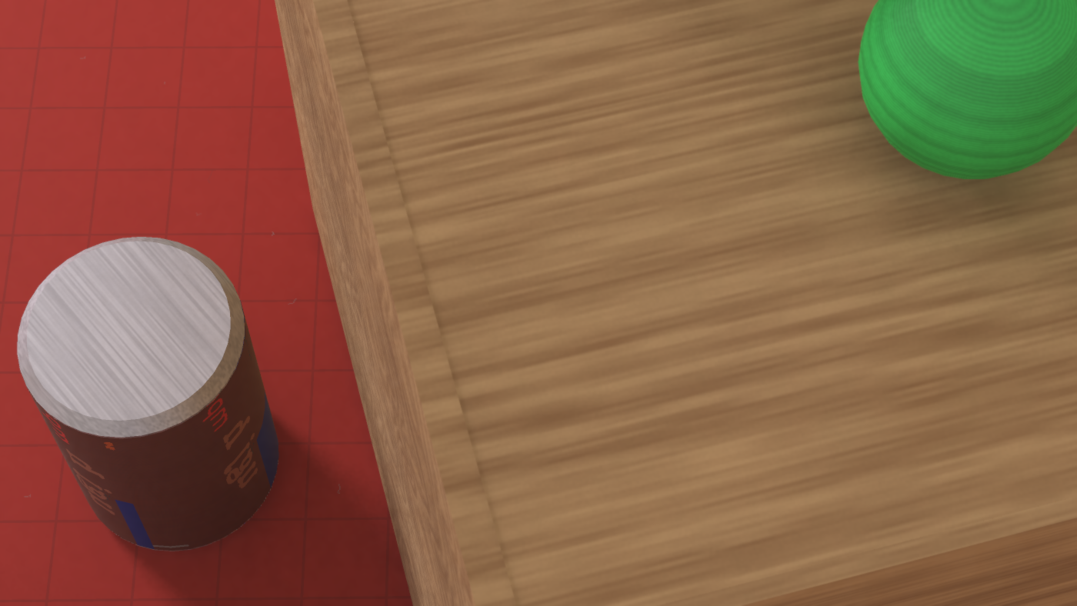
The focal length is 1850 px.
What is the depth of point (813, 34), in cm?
40.2
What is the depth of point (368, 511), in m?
0.691
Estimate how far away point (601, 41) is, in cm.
40.1
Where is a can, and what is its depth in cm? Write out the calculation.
Position in the image: (151, 391)
Endpoints: (58, 444), (251, 342)
Span in the image = √((251 - 58)² + (444 - 342)²) = 218 px
Real span ≈ 7.3 cm
Distance from the camera = focal length × real span / span in the image = 1850 × 7.3 / 218 = 61.9 cm
